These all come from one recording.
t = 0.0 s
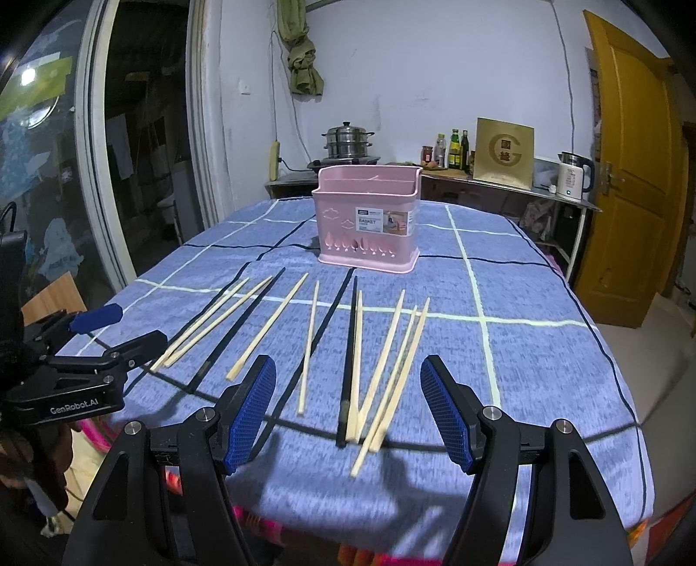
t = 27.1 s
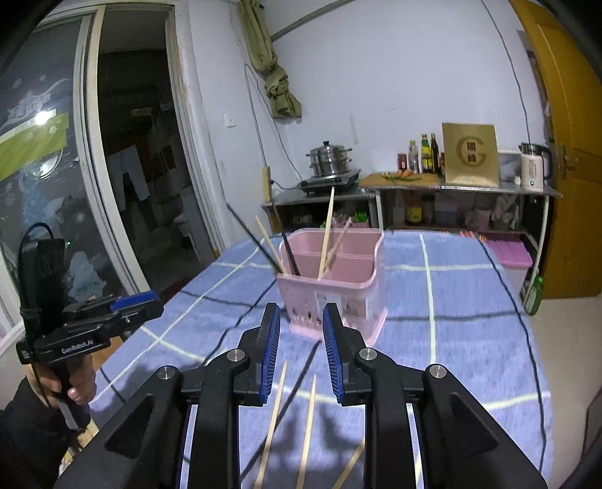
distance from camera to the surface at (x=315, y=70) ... 1328mm.
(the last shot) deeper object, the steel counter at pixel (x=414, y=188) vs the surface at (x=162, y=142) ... The surface at (x=162, y=142).
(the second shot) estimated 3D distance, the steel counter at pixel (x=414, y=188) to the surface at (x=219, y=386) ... 1184mm.
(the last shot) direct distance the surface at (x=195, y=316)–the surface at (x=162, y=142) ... 3011mm.
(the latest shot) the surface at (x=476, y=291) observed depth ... 320mm.
